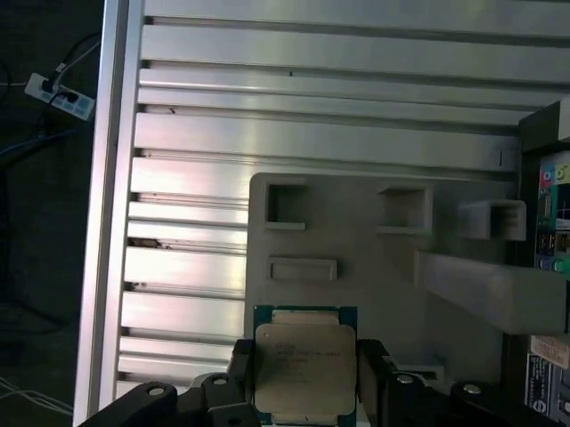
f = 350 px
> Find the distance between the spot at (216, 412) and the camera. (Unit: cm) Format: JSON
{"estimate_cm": 9.1}
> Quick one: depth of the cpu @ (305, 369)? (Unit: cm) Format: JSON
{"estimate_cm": 14.7}
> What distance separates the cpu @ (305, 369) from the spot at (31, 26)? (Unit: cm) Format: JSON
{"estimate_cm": 149.3}
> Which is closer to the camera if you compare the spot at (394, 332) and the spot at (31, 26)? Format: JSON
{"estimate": "spot at (394, 332)"}
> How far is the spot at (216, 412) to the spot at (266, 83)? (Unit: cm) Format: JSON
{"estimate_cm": 27.6}
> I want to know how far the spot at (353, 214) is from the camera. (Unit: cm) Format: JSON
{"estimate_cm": 29.6}
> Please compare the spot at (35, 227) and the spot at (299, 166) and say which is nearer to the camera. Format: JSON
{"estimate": "spot at (299, 166)"}
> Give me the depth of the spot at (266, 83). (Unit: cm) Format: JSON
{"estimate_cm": 30.9}
